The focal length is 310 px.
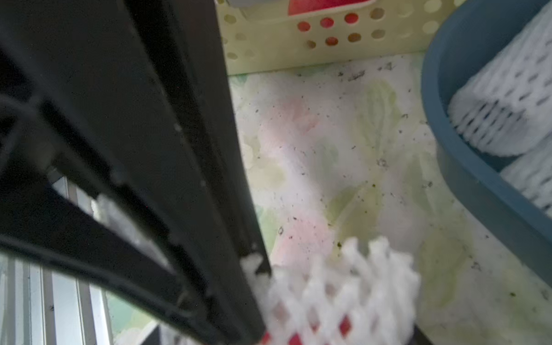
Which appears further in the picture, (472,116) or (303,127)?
(303,127)

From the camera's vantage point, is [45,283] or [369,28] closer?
[369,28]

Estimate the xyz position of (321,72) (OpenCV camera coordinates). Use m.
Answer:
(0.033, -0.067, 0.215)

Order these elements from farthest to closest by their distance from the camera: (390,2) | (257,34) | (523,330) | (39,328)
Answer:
(39,328)
(257,34)
(390,2)
(523,330)

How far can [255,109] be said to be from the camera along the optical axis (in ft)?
0.737

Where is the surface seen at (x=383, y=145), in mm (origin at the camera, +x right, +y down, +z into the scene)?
(64, -15, 180)

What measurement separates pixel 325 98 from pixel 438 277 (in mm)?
118

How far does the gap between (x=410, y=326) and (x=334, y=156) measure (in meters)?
0.121

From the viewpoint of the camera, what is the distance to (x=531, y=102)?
12.0 centimetres

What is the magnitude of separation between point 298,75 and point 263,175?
75mm

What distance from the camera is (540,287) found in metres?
0.134

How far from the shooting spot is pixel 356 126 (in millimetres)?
191

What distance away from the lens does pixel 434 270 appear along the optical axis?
151mm

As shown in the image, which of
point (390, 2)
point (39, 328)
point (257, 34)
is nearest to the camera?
point (390, 2)

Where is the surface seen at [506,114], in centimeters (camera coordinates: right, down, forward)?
(9.8, -2.3, 12.7)

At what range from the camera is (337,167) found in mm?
186

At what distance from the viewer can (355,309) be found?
0.075 metres

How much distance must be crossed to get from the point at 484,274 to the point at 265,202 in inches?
4.64

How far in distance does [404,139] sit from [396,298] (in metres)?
0.119

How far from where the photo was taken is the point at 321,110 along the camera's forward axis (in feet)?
0.670

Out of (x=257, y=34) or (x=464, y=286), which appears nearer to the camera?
(x=464, y=286)

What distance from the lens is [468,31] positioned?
0.128 metres

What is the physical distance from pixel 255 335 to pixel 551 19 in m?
0.159
